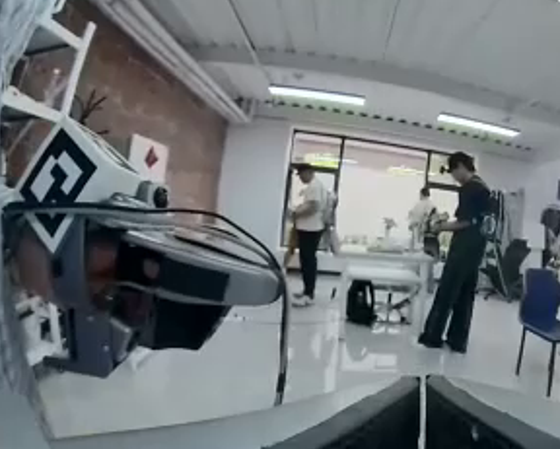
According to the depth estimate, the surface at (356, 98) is 11.1 ft from the camera.
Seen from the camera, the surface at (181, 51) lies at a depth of 9.9 ft.
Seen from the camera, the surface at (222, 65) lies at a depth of 11.8 ft.
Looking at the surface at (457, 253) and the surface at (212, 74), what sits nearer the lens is the surface at (457, 253).
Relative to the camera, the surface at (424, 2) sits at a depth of 6.1 ft.
